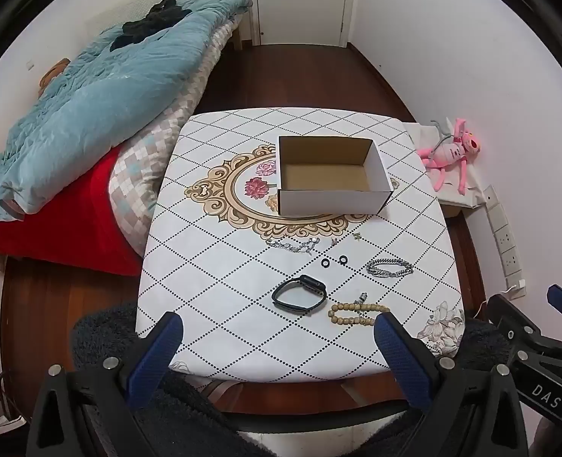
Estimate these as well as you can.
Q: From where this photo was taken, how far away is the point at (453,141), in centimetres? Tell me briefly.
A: The point at (453,141) sits 71.9 centimetres from the camera.
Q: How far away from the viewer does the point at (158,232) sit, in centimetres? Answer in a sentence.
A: The point at (158,232) lies at roughly 37.1 centimetres from the camera.
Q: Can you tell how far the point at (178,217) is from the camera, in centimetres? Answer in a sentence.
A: The point at (178,217) has a depth from the camera of 38.5 centimetres.
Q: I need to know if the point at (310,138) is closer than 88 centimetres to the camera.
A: yes
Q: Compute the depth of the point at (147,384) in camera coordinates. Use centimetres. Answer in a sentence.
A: The distance from the camera to the point at (147,384) is 6.1 centimetres.
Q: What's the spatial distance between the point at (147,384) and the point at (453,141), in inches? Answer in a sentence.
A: The direct distance between the point at (147,384) and the point at (453,141) works out to 43.2 inches.
